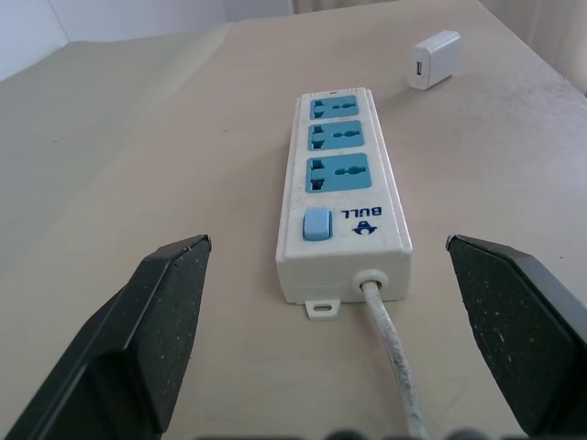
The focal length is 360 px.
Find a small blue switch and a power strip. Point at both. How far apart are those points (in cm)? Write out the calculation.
Small blue switch: pixel (318, 217), depth: about 14.6 cm
Power strip: pixel (343, 238), depth: about 14.0 cm
Gap in the image plane: about 1.2 cm
Depth gap = 14.6 - 14.0 = 0.6 cm
Total distance = sqrt(gap in the image plane^2 + depth gap^2) = sqrt(1.2^2 + 0.6^2) = 1.3 cm
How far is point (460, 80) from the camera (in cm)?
30.7
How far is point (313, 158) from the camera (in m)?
0.188
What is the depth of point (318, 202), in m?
0.160
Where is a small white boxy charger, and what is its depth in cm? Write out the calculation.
Pixel: (435, 55)
Edge pixels: (409, 73), (460, 47)
Apparent size = sqrt((460 - 409)^2 + (73 - 47)^2) = 57 px
True size: about 5.0 cm
Depth = focal length * true size / apparent size = 360 * 5.0 / 57 = 31.6 cm
